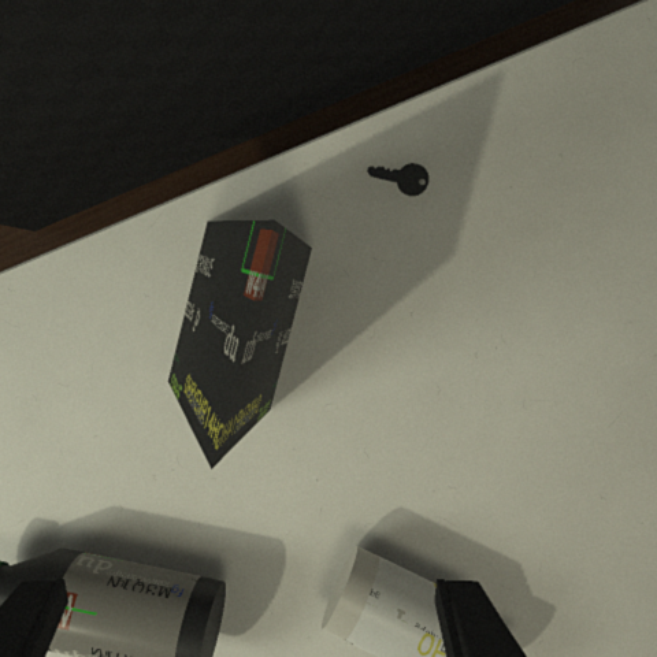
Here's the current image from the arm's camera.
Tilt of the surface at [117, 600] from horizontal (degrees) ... 40 degrees
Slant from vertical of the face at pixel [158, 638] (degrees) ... 81 degrees
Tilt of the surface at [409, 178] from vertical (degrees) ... 90 degrees
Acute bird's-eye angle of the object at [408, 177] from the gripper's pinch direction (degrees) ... 5 degrees
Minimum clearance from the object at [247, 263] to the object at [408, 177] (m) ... 0.06m
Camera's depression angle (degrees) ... 85 degrees
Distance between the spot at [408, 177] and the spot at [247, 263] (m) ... 0.16m
